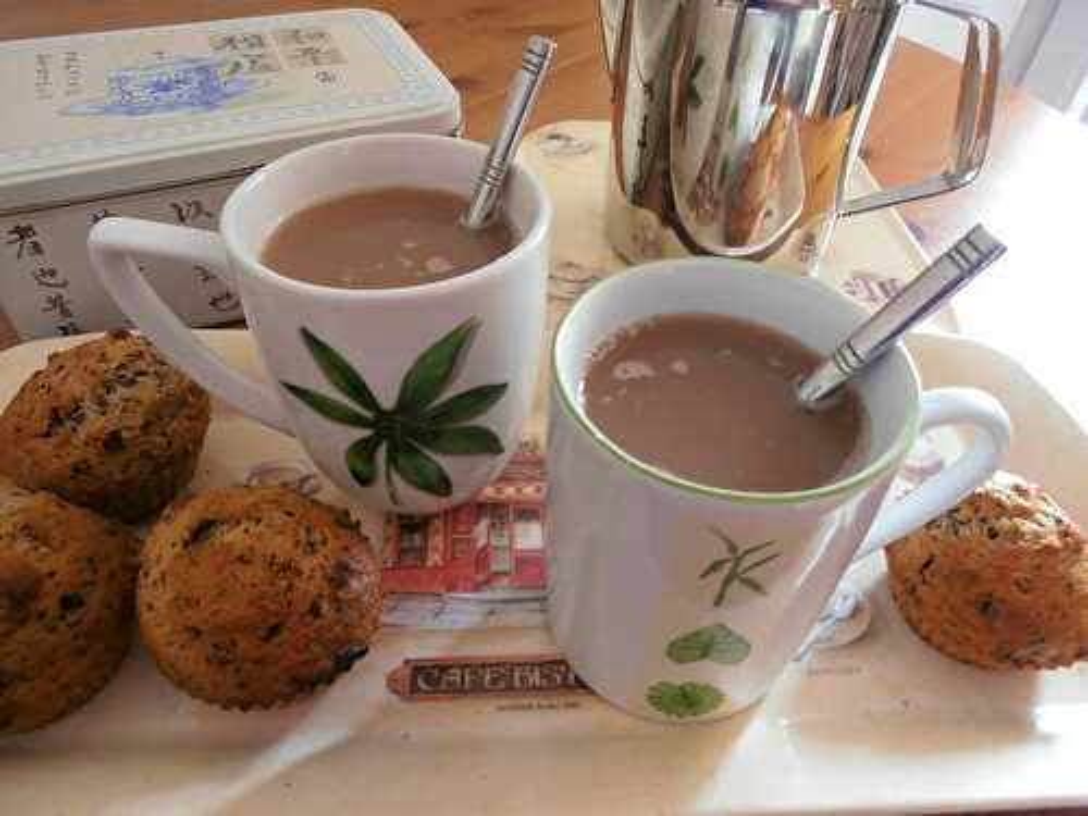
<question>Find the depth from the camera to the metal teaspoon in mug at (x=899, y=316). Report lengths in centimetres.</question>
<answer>28.7 centimetres</answer>
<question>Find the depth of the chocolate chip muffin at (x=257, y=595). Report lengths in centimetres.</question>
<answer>30.1 centimetres</answer>
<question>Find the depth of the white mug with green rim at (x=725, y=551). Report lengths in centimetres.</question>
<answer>27.4 centimetres</answer>
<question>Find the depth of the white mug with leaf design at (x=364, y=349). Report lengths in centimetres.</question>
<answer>31.3 centimetres</answer>
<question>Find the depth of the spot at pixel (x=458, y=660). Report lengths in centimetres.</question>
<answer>34.0 centimetres</answer>
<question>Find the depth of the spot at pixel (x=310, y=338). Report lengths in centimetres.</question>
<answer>31.3 centimetres</answer>
